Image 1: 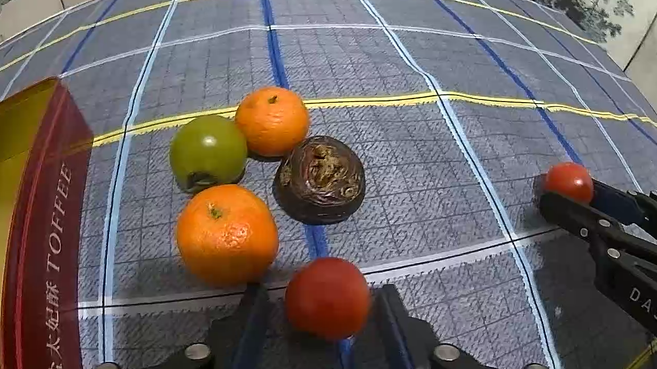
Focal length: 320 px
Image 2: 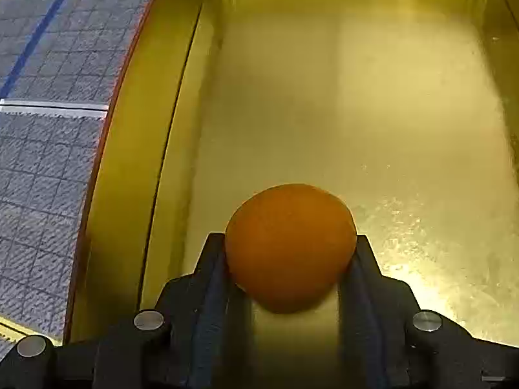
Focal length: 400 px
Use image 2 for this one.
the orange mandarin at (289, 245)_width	36 millimeters.
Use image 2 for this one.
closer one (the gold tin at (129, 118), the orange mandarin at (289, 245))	The orange mandarin.
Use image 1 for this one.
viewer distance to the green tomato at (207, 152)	126 millimeters.
